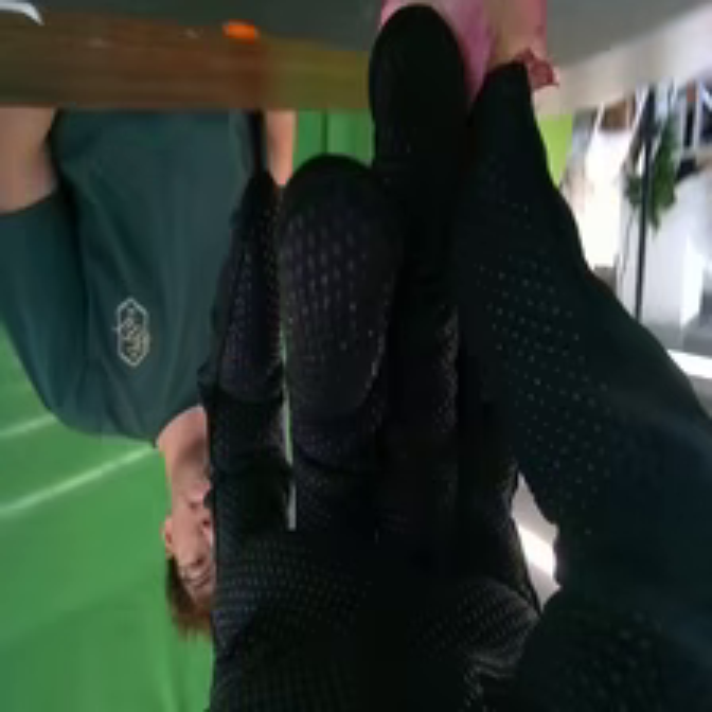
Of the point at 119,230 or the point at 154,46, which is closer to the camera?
the point at 154,46

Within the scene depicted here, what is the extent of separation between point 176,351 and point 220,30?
0.57m

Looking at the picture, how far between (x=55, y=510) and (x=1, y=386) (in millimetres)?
243

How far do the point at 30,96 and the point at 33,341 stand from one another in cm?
50.8

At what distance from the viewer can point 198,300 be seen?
2.255ft

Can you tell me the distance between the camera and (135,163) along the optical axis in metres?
0.59

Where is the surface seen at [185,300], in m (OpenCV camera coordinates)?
(-0.325, -0.056, 0.671)

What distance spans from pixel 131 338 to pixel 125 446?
57.6 centimetres

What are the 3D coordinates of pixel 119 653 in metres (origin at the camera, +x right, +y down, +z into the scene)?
(-0.768, 0.539, 1.137)

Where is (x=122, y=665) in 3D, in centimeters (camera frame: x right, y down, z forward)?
(-76.0, 56.4, 114.0)

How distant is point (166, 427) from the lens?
28.46 inches

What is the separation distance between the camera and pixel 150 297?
643 millimetres

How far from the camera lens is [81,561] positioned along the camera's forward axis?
107.8cm

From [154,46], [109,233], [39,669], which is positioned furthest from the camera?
[39,669]

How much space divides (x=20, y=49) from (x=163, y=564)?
123.0cm

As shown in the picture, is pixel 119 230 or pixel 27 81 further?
pixel 119 230

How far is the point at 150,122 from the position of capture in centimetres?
58.4

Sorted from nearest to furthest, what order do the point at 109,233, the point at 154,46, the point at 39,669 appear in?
the point at 154,46 < the point at 109,233 < the point at 39,669

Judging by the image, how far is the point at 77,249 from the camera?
602mm

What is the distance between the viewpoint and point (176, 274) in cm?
65.4

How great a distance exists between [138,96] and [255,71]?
3.35 inches

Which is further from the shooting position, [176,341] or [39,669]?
[39,669]

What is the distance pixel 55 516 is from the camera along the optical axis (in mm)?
1029
